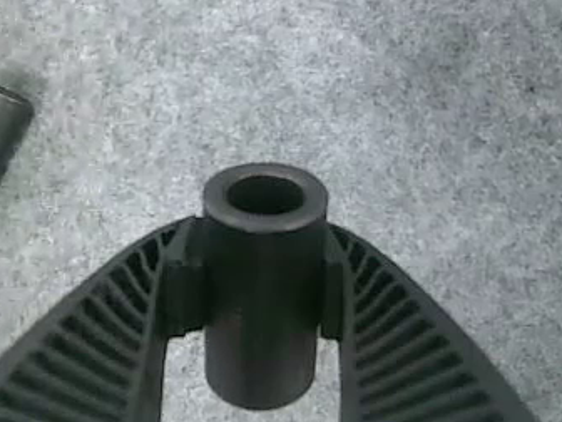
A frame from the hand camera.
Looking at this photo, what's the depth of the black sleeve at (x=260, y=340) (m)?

0.123 meters

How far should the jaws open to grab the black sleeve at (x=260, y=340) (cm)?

2.0 centimeters

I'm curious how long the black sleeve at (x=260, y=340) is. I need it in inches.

1.7 inches

